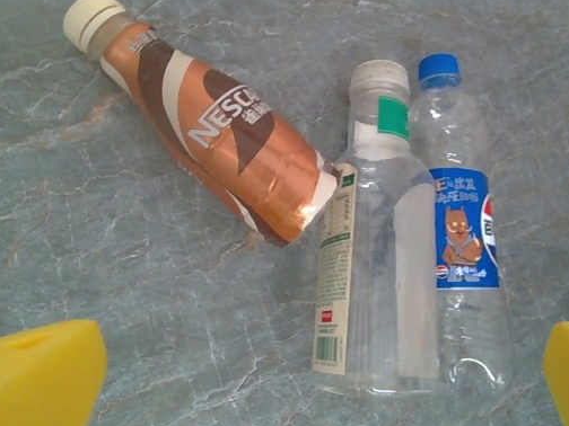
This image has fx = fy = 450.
If the gripper drifted off the brown-sleeved bottle at (217, 138) and ended up over the blue-capped Pepsi bottle at (460, 245), which way did it drift, right or left? right
If the brown-sleeved bottle at (217, 138) is handed over to where the blue-capped Pepsi bottle at (460, 245) sits, which way does it travel in the image, left or right? right
